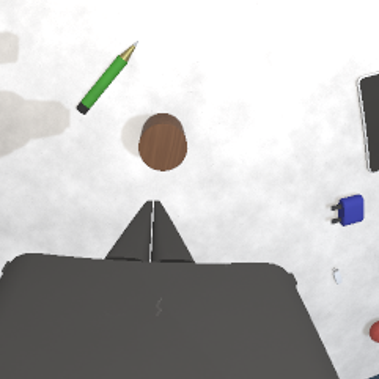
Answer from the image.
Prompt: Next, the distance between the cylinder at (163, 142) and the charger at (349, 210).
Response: ~29.3 cm

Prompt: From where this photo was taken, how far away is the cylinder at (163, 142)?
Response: Around 41.2 cm.

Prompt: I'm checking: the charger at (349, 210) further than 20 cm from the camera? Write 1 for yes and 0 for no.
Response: 1

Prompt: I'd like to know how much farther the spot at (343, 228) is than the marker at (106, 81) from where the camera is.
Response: About 12.1 cm further away.

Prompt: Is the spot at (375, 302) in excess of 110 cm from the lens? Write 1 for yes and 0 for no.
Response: 0

